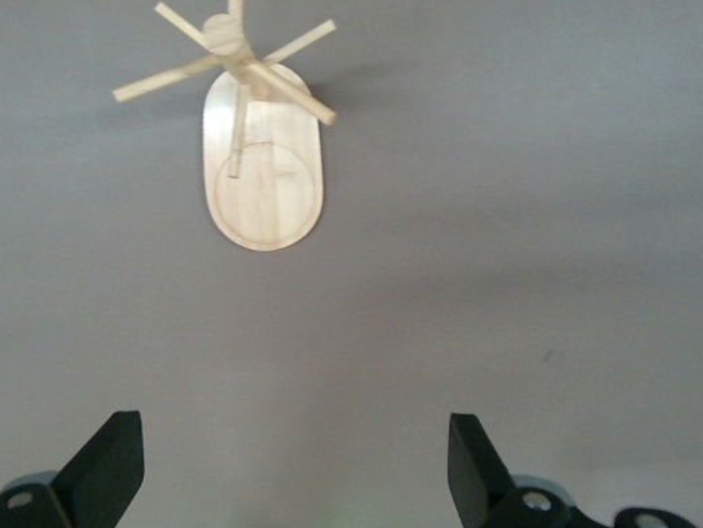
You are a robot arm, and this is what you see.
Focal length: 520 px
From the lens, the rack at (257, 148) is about sixty centimetres away.
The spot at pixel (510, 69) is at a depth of sixty-two centimetres.
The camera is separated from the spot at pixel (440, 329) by sixty-eight centimetres.
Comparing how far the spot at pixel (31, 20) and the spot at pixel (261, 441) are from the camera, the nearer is the spot at pixel (31, 20).
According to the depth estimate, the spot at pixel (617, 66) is sixty-three centimetres from the camera.
